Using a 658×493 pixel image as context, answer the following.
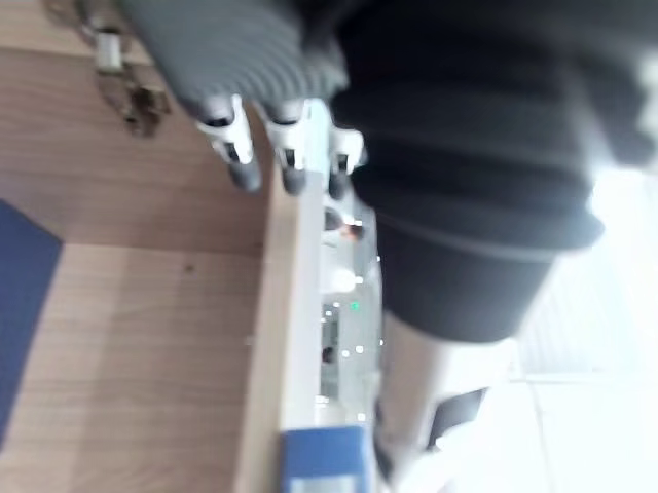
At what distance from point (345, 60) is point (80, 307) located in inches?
20.47

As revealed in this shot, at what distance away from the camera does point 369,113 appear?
68 millimetres

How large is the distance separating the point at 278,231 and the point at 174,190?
0.22 meters

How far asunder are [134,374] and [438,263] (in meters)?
0.47

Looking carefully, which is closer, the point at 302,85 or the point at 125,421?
the point at 302,85

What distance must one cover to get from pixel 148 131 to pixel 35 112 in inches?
3.00

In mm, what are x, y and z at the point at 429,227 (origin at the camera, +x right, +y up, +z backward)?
(21, 6, -72)

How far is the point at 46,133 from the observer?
0.24 meters

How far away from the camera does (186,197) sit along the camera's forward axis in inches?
12.83

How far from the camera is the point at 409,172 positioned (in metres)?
0.07

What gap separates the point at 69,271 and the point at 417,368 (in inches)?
20.80

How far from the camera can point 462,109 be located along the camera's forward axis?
0.194ft

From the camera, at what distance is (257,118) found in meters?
0.21

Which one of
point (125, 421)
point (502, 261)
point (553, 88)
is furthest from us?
point (125, 421)

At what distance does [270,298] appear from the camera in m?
0.14

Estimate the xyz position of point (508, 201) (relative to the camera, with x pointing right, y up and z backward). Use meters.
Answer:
(0.036, 0.011, -0.066)

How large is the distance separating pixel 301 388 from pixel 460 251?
93mm

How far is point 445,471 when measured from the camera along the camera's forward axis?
5.56 inches

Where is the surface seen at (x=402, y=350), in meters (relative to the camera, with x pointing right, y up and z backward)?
(0.022, -0.033, -0.105)

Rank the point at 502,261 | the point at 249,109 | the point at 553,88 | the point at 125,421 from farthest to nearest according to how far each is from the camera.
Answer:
the point at 125,421 → the point at 249,109 → the point at 502,261 → the point at 553,88

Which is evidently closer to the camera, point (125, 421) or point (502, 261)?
point (502, 261)

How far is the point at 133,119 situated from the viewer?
20.2 centimetres

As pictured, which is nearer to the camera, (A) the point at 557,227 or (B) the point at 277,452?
(A) the point at 557,227
